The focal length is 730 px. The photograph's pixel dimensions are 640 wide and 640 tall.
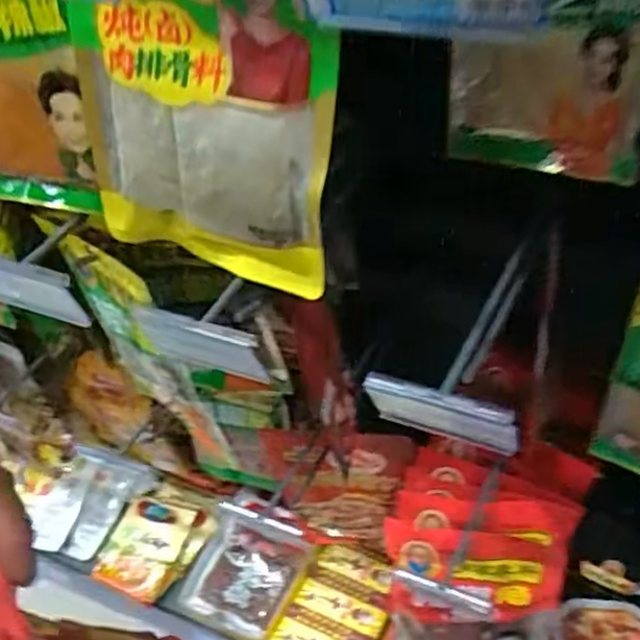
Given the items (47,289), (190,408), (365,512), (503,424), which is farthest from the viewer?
(365,512)

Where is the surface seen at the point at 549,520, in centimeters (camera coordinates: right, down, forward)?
(21.0, 18.4, 63.1)

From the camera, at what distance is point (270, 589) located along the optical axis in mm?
942

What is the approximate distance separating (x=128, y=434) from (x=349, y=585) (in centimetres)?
35.2

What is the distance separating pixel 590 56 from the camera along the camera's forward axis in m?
0.40

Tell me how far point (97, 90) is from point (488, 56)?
222 millimetres

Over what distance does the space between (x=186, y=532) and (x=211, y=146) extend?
0.72 metres

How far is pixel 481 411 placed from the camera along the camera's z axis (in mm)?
370

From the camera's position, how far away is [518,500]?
62.7 centimetres

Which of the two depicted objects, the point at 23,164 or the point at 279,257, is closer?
the point at 279,257

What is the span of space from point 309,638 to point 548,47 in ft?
2.43

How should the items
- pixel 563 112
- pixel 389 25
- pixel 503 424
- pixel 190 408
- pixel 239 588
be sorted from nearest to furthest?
pixel 389 25 < pixel 503 424 < pixel 563 112 < pixel 190 408 < pixel 239 588

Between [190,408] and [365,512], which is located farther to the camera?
[365,512]

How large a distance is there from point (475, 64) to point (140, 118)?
0.648 feet

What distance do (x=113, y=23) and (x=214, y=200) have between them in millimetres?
105

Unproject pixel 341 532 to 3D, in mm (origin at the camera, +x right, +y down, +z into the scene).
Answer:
(26, 257, 856)

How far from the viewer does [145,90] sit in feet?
1.44

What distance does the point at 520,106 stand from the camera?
0.45m

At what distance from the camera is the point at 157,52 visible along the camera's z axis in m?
0.43

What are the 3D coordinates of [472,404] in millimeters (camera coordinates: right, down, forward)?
(80, 45, 369)

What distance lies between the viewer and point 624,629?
0.63 metres

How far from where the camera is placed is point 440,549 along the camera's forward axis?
24.41 inches
